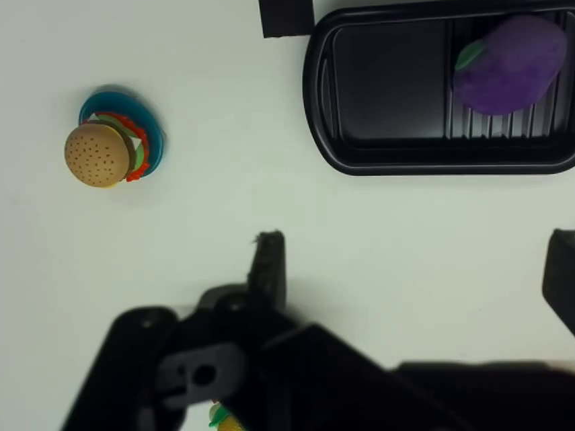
I'm wondering how far the toy burger at (97, 156) is from the tray at (389, 81). Use inches.

11.7 inches.

Can you estimate how wide the toy burger actually is in inches?

3.4 inches.

What is the depth value of the toy burger in inches?

19.4 inches.

